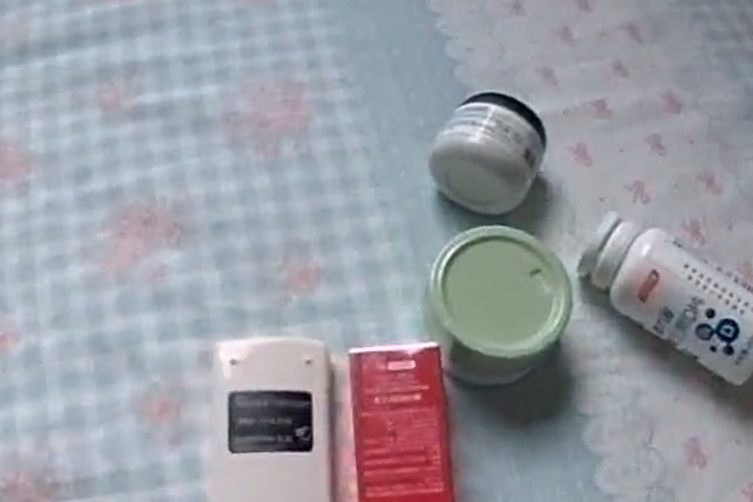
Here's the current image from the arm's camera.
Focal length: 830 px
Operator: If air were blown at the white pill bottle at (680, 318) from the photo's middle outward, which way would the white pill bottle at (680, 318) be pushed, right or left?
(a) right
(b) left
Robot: a
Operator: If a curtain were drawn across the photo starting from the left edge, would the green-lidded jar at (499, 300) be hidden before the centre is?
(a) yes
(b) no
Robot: b
